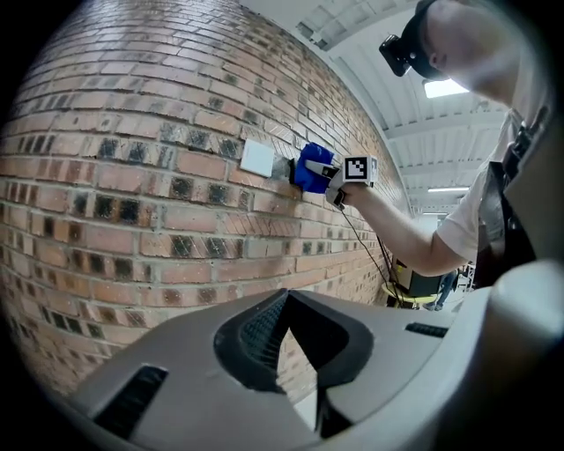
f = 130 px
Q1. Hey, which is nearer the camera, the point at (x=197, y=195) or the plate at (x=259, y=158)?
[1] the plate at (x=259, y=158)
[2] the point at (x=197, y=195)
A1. 2

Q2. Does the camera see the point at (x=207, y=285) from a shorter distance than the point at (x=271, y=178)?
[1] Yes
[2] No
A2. 1

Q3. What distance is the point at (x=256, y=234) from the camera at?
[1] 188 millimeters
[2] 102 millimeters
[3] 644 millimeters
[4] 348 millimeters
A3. 4

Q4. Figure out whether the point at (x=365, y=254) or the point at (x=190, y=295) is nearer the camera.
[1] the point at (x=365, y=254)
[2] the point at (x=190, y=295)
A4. 2

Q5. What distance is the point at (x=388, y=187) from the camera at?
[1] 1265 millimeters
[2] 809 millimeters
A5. 1

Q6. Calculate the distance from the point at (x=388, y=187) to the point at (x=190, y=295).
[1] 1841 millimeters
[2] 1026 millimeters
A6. 1

